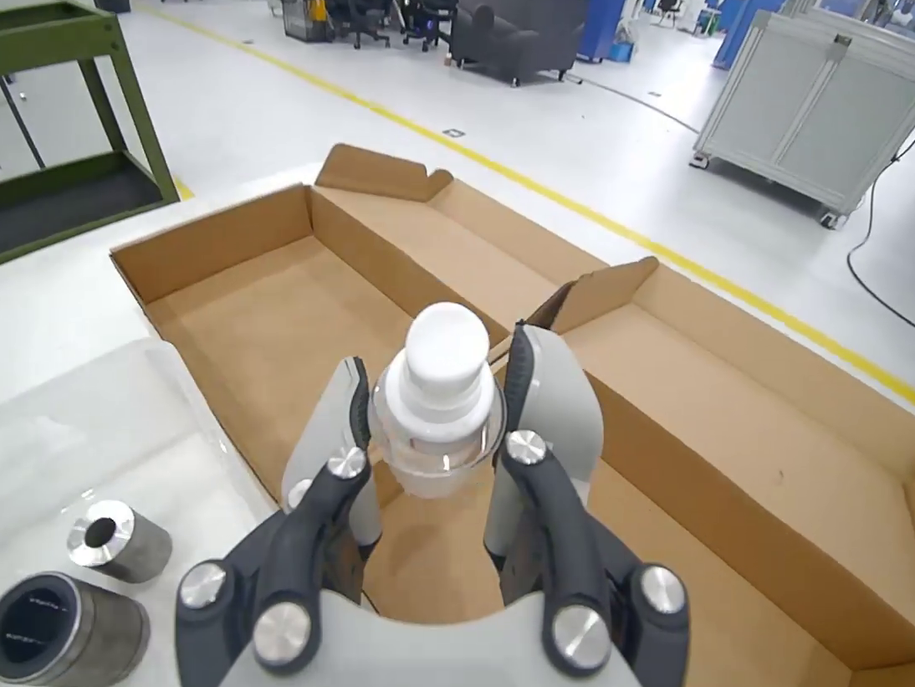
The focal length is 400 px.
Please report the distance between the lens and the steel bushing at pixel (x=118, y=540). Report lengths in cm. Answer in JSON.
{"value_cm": 22.2}
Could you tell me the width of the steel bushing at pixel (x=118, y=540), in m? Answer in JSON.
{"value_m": 0.040}
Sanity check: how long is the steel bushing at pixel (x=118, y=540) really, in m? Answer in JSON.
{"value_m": 0.060}
